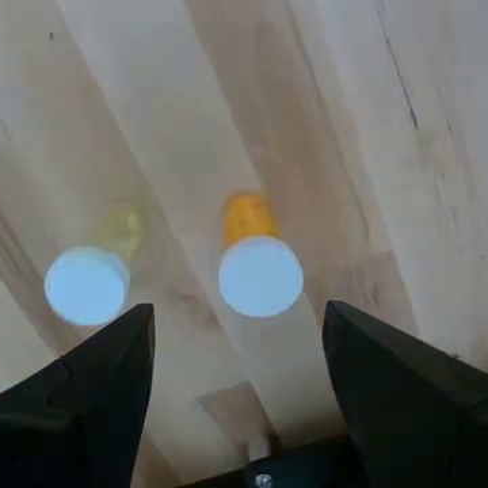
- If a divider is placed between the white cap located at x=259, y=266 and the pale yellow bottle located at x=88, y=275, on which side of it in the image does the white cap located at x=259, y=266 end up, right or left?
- right
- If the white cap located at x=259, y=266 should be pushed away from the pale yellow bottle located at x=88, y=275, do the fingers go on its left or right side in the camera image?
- left
